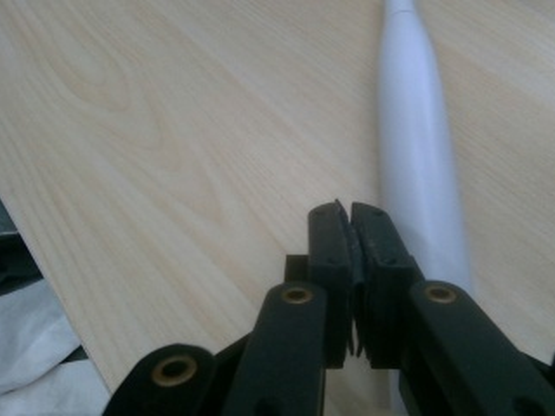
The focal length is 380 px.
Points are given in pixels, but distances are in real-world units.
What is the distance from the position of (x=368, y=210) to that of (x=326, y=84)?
0.090m

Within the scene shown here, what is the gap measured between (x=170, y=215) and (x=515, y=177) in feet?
0.437

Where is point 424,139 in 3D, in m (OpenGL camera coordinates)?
(0.053, 0.025, -0.133)

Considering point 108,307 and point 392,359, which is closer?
point 392,359

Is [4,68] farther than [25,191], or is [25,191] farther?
[4,68]

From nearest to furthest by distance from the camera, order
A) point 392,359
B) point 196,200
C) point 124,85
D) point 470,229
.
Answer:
point 392,359 → point 470,229 → point 196,200 → point 124,85

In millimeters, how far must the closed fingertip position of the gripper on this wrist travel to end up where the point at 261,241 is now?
39

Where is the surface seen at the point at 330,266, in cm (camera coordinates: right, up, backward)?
(1.1, -1.2, -7.5)

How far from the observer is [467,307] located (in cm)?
6.3

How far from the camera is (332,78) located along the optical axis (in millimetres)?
169

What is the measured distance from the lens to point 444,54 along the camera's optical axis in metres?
0.165

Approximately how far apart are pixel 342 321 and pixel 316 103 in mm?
113

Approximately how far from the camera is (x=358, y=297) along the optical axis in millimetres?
80

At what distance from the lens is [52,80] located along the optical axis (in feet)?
0.645

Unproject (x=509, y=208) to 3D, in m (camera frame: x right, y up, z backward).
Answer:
(0.084, 0.000, -0.130)

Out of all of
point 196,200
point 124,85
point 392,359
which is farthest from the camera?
point 124,85

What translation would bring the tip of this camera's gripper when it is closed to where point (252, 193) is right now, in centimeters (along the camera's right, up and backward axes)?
(-2.8, 1.2, -3.9)

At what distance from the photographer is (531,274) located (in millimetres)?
119

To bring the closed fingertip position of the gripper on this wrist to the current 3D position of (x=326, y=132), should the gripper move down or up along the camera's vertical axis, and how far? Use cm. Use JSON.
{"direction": "up", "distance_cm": 3.8}

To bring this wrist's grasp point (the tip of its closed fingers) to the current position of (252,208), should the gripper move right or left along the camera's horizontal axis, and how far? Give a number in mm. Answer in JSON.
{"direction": "left", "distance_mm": 28}

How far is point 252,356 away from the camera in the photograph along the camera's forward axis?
0.055 m

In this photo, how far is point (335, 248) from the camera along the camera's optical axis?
0.081 m

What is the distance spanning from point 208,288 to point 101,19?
0.167 m

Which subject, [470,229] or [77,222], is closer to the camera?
[470,229]

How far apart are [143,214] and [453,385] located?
0.432ft

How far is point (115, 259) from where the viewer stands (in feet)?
0.484

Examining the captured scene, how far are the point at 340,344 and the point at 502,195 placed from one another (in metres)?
0.097
